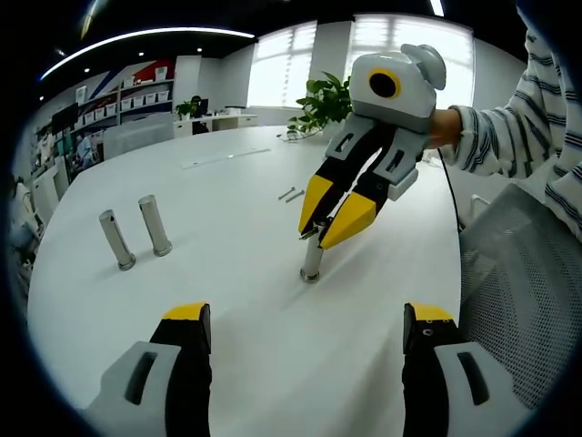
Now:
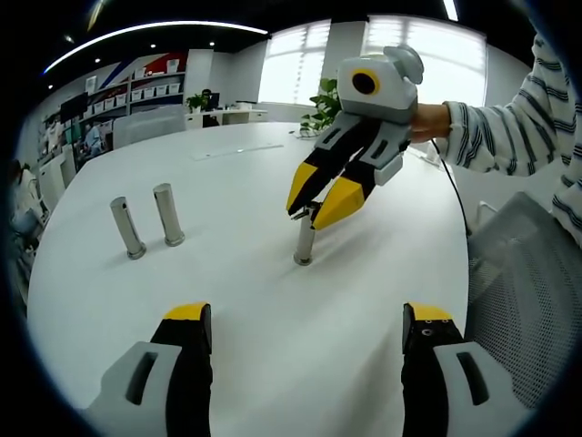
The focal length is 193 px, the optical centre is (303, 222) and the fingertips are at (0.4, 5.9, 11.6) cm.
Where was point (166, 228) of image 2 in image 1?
[154, 239]
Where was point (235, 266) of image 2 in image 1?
[225, 273]
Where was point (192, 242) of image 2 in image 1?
[180, 251]
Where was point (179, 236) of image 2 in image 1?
[166, 246]
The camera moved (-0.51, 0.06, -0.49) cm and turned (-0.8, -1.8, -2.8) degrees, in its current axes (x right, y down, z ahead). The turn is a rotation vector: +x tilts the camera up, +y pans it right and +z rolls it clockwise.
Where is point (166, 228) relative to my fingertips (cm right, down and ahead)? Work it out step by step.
Same point in image 1: (154, 239)
Lens distortion: too large to triangulate
Depth by eye ≈ 16.5 cm
Right of the camera ≈ -14.3 cm
Down from the camera ≈ 0.6 cm
Offset = (right, down, depth) - fingertips = (-14.3, 0.6, 16.5) - (0.4, 5.9, 11.6) = (-14.7, -5.3, 4.9) cm
If I closed now, would that point be between the fingertips? no
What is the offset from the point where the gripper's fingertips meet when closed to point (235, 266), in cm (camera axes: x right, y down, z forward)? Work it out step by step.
Same point in image 1: (225, 273)
Lens distortion: small
Corrected for the turn = (225, 273) rotated by (0.8, 1.8, 2.8) degrees = (230, 266)
Shift in x = 230 - 235 = -5 px, too small to triangulate
Depth by eye ≈ 17.1 cm
Right of the camera ≈ -6.3 cm
Down from the camera ≈ 4.1 cm
Offset = (right, down, depth) - fingertips = (-6.3, 4.1, 17.1) - (0.4, 5.9, 11.6) = (-6.7, -1.8, 5.5) cm
If I closed now, would that point be between the fingertips? no
